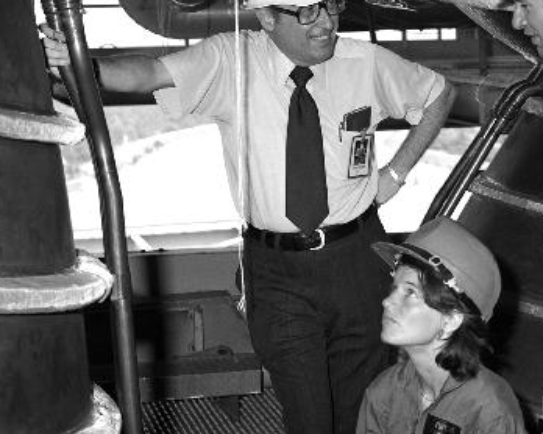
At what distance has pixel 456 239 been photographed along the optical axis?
394cm

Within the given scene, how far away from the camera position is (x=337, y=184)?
4.56m

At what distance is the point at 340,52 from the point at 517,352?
1.12 m

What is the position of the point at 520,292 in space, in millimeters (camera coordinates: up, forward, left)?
(-244, 4854, -800)

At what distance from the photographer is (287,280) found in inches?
177

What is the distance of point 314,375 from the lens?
4456mm

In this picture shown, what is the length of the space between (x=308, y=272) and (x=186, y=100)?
2.05ft

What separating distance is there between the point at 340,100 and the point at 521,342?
0.99m

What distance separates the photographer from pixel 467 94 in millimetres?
7678

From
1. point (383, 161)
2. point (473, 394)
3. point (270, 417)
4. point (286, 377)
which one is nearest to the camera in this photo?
point (473, 394)

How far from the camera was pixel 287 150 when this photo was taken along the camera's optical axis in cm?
450

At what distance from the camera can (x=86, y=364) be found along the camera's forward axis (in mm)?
2402

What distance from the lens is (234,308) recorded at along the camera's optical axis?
660cm

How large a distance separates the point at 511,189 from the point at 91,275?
285 cm

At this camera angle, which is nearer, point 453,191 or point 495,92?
point 453,191

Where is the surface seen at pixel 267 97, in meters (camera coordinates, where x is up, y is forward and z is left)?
(0.36, 4.57, 0.01)

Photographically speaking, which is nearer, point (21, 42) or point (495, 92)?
point (21, 42)

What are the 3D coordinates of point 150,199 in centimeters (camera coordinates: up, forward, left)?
(23, 1930, 153)

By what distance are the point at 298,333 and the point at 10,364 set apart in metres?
2.35

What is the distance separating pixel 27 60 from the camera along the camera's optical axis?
227 cm

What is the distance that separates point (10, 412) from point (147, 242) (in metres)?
9.69

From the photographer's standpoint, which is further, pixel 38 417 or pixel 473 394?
pixel 473 394

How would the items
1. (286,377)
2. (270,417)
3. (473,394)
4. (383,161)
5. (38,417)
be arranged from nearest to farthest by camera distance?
(38,417) → (473,394) → (286,377) → (270,417) → (383,161)
